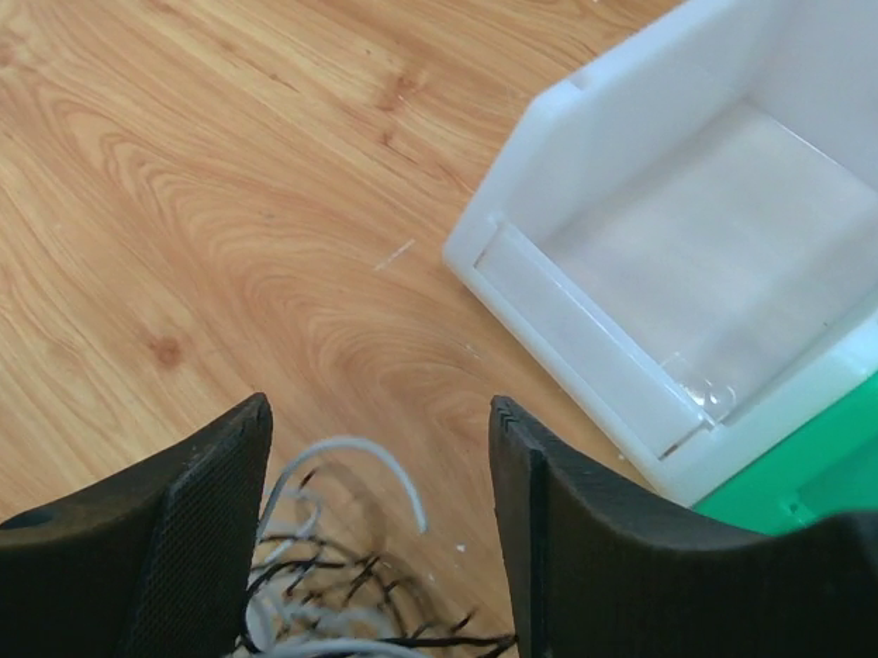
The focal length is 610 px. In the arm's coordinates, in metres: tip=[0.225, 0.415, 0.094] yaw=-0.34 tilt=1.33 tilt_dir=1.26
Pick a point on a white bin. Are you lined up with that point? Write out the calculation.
White bin: at (736, 217)
Spot straight below the gripper: (409, 486)
Offset right in the image ≈ 0.139 m
Offset up in the image ≈ 0.110 m
Image right, in the arm's axes = (cos(yaw), sin(yaw)) = (cos(-0.34), sin(-0.34)) = (0.943, -0.333)
Image up, in the arm's axes = (-sin(yaw), cos(yaw)) = (0.333, 0.943)
Move = offset right · image right + offset up · image up = 0.139 · (0.943, -0.333) + 0.110 · (0.333, 0.943) = (0.168, 0.057) m
Goal = tip + move = (0.225, 0.415) + (0.168, 0.057) = (0.393, 0.472) m
Distance to move = √(0.168² + 0.057²) = 0.177 m
Lined up (within 0.02 m)? 0.177 ≥ 0.02, so no
